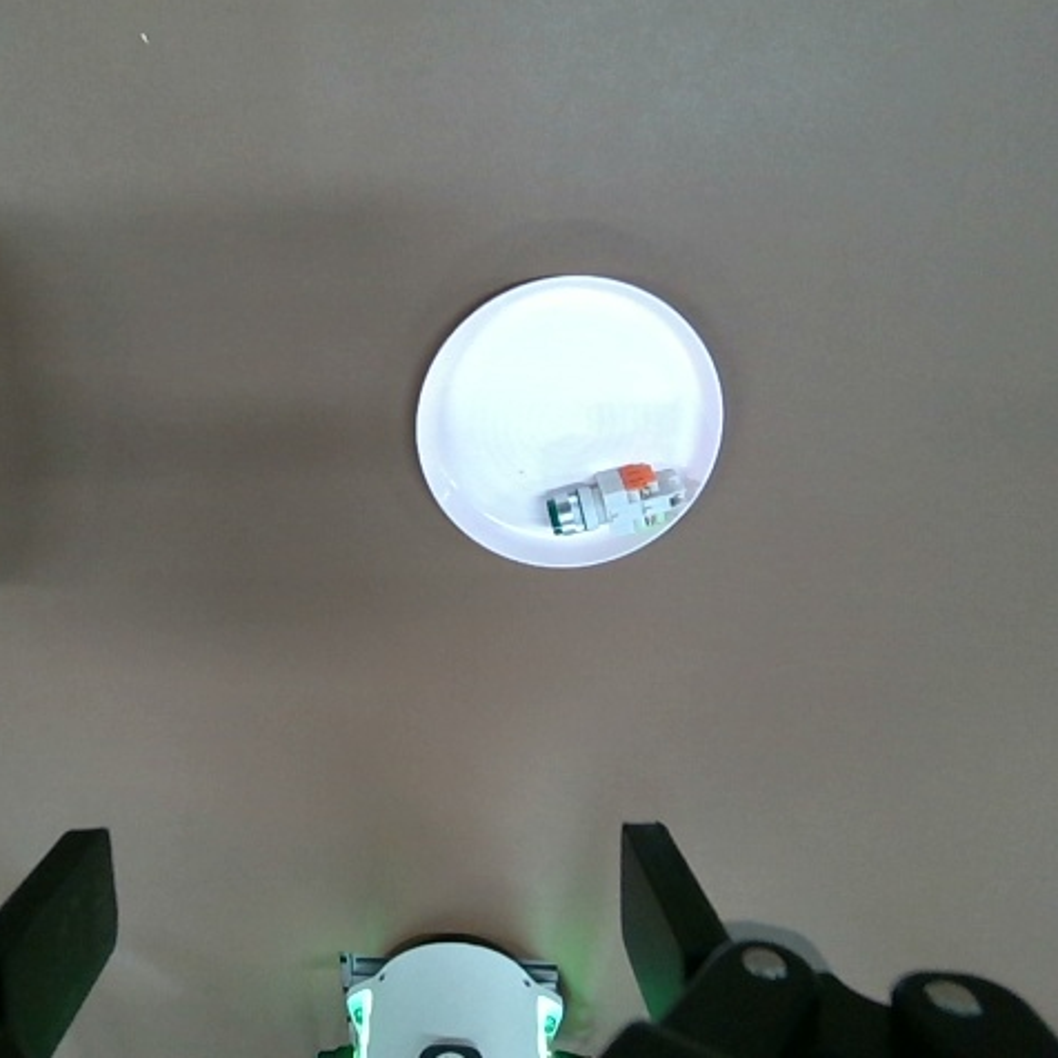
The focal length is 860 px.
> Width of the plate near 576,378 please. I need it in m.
0.186 metres
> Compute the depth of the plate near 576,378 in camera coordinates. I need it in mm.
523 millimetres
